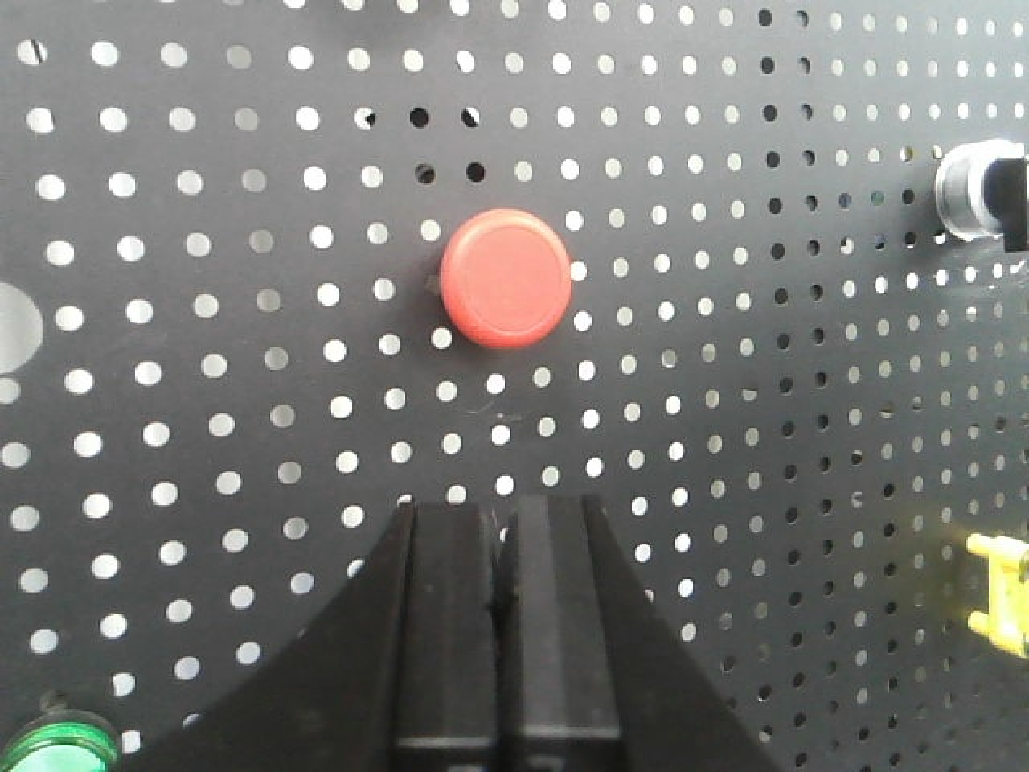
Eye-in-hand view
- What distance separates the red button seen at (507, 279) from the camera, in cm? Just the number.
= 22.5
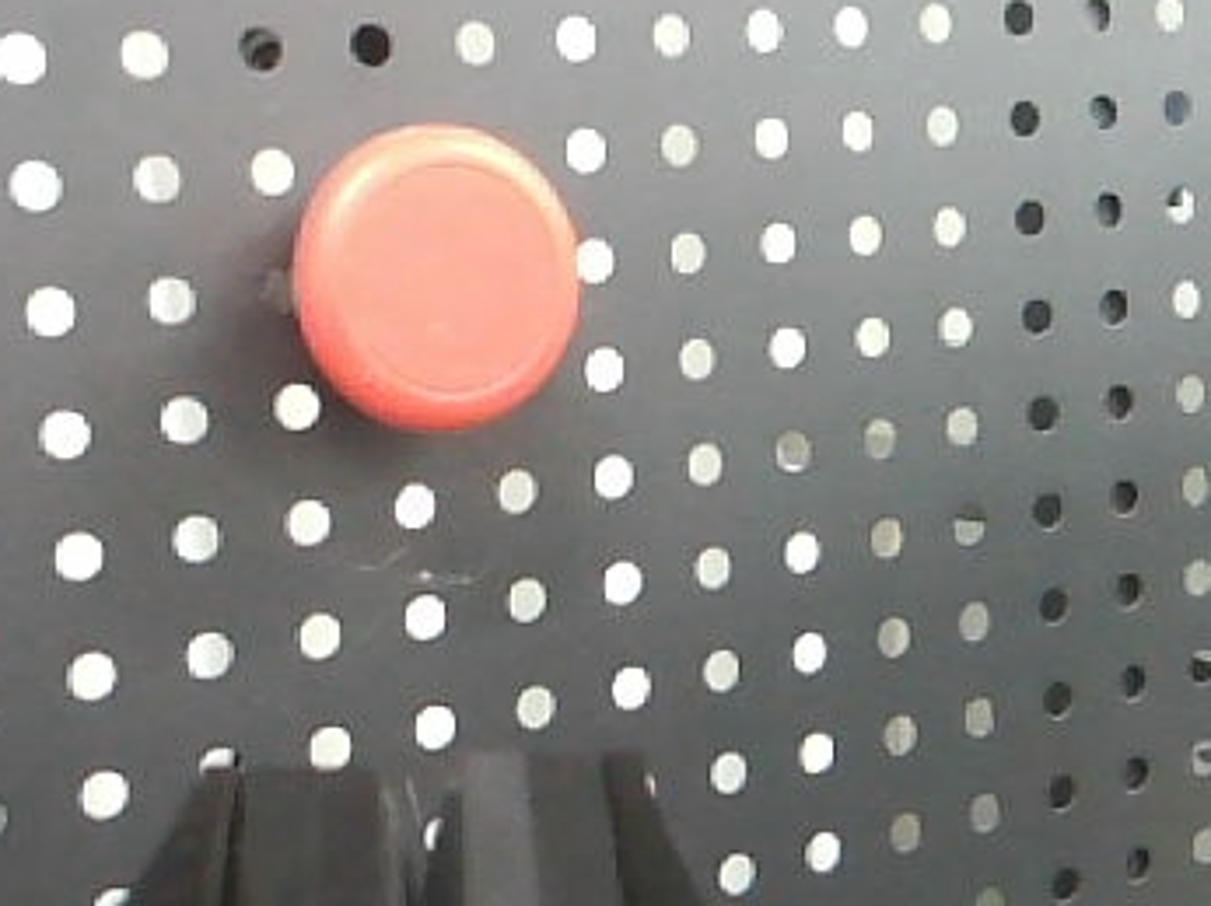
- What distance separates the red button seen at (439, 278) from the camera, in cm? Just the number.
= 22.5
